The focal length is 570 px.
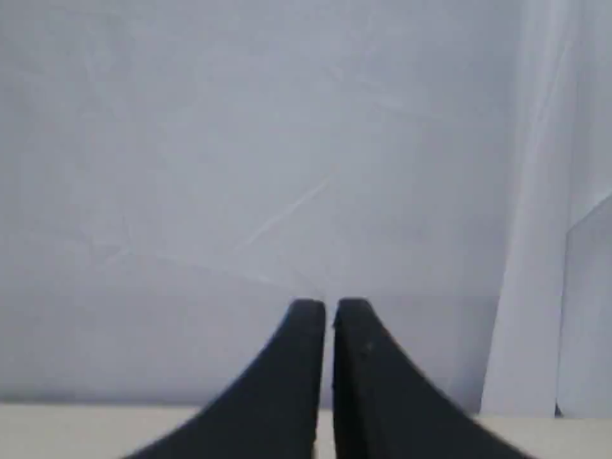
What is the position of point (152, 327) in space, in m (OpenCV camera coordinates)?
(-0.189, 0.121, 0.714)

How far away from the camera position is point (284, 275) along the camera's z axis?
0.715 metres

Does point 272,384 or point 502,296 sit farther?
point 502,296

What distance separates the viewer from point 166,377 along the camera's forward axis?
2.389ft

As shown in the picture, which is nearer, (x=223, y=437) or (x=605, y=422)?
(x=223, y=437)

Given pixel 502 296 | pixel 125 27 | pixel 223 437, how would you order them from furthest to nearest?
pixel 502 296 → pixel 125 27 → pixel 223 437

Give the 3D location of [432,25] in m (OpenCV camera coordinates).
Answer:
(0.149, -0.240, 0.665)

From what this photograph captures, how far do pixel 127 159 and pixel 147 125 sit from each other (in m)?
0.046

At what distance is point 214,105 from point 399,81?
0.220 metres

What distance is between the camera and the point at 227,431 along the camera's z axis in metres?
0.068

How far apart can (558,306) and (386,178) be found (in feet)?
0.926

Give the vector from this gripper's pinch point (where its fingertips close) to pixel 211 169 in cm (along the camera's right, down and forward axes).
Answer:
(-11.8, -9.4, 55.7)

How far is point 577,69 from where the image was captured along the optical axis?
2.254ft

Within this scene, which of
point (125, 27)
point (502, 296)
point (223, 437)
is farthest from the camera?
point (502, 296)

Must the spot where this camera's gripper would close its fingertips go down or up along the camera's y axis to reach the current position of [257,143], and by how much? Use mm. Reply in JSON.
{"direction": "up", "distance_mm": 126}

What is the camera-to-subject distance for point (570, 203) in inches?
28.11

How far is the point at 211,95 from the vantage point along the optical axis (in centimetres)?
65.9

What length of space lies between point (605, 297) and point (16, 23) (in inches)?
30.88

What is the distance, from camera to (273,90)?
0.664 meters

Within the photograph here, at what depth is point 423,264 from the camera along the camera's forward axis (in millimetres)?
728

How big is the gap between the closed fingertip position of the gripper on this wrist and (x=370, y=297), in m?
0.618

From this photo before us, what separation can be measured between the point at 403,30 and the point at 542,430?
521 millimetres

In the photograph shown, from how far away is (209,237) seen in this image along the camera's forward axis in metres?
0.696

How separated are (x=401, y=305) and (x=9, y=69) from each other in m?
0.537

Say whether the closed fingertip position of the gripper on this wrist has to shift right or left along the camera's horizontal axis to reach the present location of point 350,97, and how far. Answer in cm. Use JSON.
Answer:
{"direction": "right", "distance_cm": 4.7}

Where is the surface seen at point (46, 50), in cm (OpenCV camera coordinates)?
(-28.5, -19.8, 63.3)

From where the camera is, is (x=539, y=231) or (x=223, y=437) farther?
(x=539, y=231)
